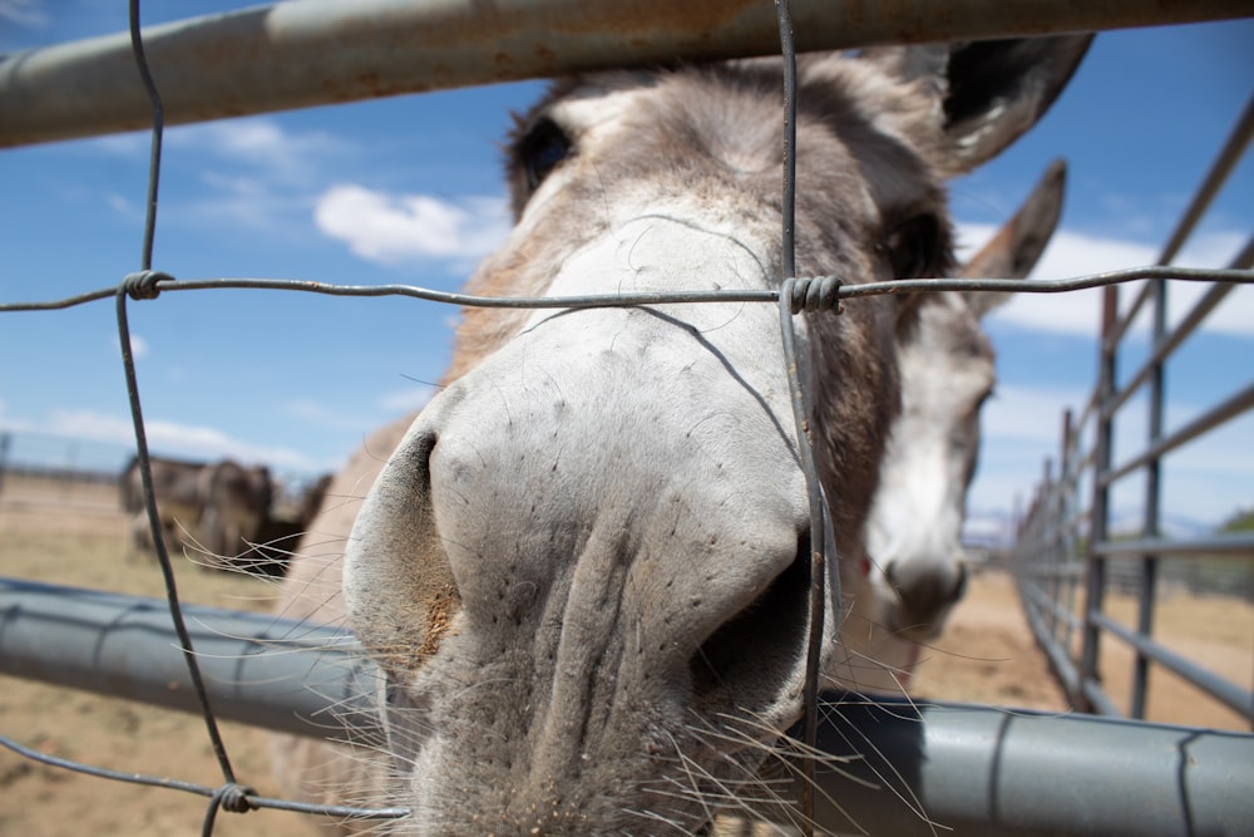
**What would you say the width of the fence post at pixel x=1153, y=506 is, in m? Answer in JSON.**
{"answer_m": 0.05}

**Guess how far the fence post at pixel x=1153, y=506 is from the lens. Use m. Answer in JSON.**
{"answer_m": 3.31}

